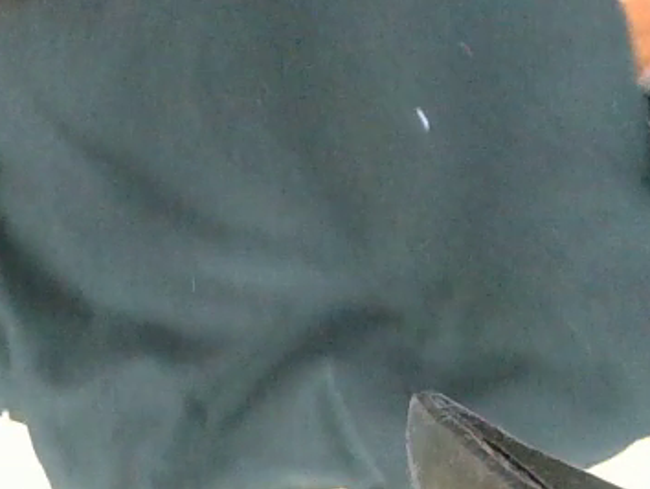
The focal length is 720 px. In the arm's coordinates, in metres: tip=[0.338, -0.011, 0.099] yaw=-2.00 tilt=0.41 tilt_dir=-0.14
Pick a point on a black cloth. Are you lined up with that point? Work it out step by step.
Black cloth: at (296, 162)
Spot straight below the gripper: (227, 290)
Gap right in the image ≈ 0.017 m
Gap up in the image ≈ 0.035 m
Image right, in the arm's axes = (cos(yaw), sin(yaw)) = (cos(-2.00), sin(-2.00)) = (-0.416, -0.909)
Image up, in the arm's axes = (-sin(yaw), cos(yaw)) = (0.909, -0.416)
Move = gap right × image right + gap up × image up = 0.017 × (-0.416, -0.909) + 0.035 × (0.909, -0.416) = (0.025, -0.030) m
Target = tip + move = (0.338, -0.011) + (0.025, -0.030) = (0.363, -0.041) m
Length of the move = √(0.025² + (-0.030)²) = 0.039 m
Lined up (within 0.02 m)? 0.039 ≥ 0.02, so no
